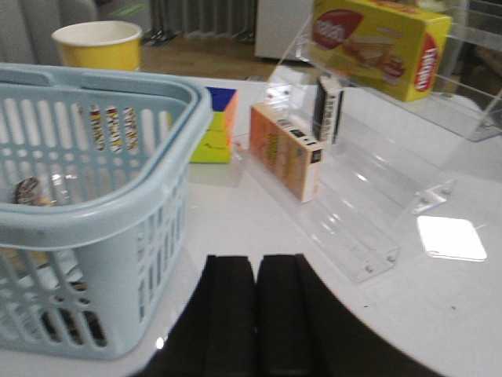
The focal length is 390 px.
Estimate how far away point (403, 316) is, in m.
0.38
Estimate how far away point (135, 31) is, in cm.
56.8
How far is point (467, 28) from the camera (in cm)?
41.1
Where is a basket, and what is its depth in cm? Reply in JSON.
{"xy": [98, 143], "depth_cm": 42.4}
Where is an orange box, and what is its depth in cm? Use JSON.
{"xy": [382, 43], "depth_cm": 44.4}
